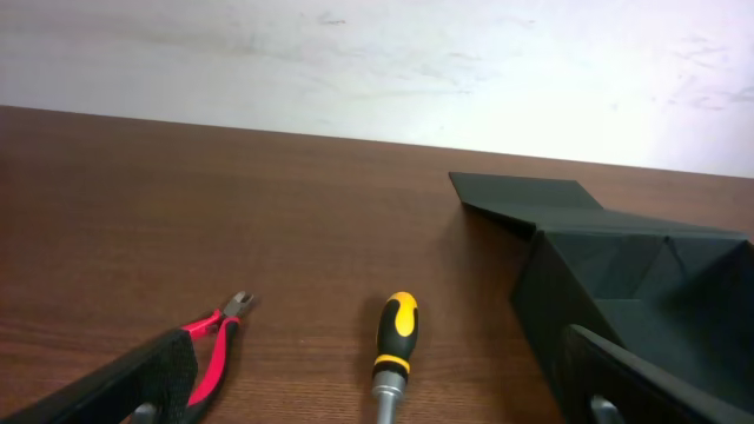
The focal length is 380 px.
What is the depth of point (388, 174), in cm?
53.2
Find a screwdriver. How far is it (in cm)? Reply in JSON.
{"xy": [398, 318], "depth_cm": 28.1}
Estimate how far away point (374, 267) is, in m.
0.37
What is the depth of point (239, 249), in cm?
37.0
